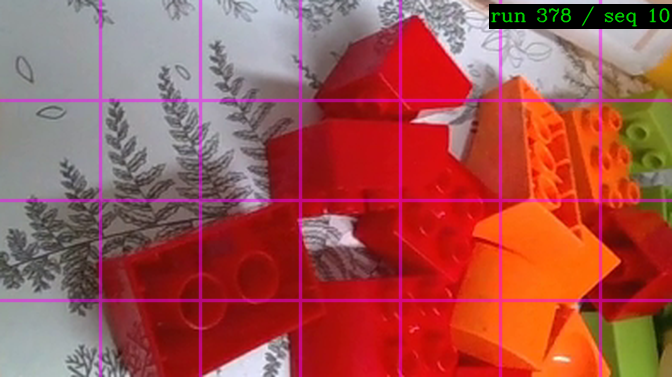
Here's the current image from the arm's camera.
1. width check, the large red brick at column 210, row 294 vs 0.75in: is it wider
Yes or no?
yes
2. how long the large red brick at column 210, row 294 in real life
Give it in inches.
2.0
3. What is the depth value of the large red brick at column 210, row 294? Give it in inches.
6.2
